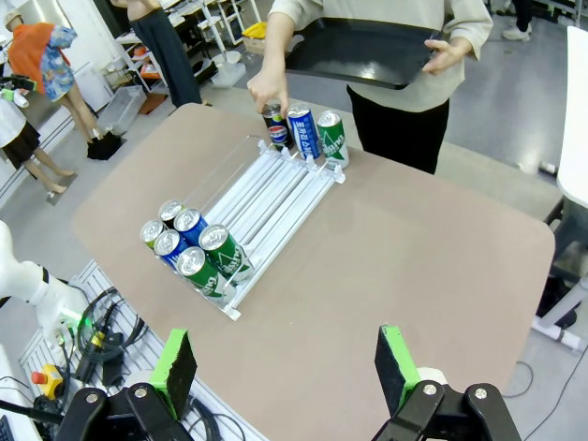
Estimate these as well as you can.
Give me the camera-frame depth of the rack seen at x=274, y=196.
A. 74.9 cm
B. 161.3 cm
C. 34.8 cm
A.

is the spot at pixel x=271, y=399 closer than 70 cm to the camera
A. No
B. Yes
B.

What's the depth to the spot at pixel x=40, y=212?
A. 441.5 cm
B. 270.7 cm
B.

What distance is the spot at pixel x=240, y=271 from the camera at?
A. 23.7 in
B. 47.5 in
A.

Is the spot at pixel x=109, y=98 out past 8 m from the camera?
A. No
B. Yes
A.

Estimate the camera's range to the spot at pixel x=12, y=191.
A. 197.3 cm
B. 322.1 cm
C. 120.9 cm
B.

